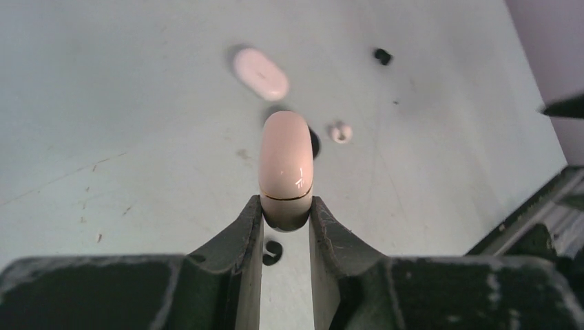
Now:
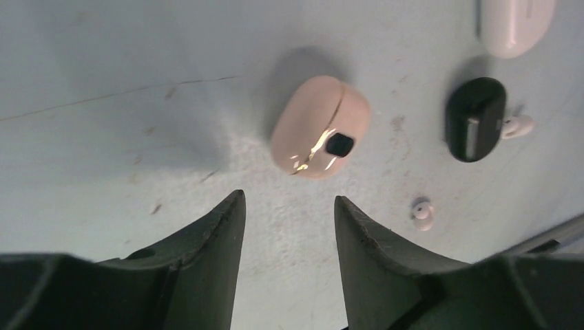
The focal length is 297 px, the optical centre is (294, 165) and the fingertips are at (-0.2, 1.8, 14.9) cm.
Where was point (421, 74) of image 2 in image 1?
[238, 125]
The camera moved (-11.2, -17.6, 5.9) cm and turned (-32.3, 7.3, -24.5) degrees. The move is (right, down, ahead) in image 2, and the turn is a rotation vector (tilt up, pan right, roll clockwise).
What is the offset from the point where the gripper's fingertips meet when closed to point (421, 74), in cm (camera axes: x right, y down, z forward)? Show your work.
Match in image 1: (238, 125)
Lens distortion: small
Corrected for the turn = (238, 125) rotated by (32.3, -7.3, 24.5) degrees = (247, -125)
Disparity in y = -125 − 74 = -199 px
Pixels from centre = -125 − 165 = -290 px
Depth = (focal length × move down − pixels from centre × move ahead) / disparity = (297 × (-17.6) − (-290) × 5.9) / (-199) = (-5227.2 − (-1711)) / (-199) = -3516.2 / (-199) = 17.7 cm
Right of the camera = (x − centre x) × depth / focal length = (421 − 294) × 17.7 / 297 = 7.6 cm
Down from the camera = (y − centre y) × depth / focal length = (74 − 165) × 17.7 / 297 = -5.4 cm
Offset = (right, down, depth) − fingertips = (7.6, -5.4, 17.7) − (-0.2, 1.8, 14.9) = (7.8, -7.2, 2.8) cm
If I closed now, would that point be between the fingertips? no
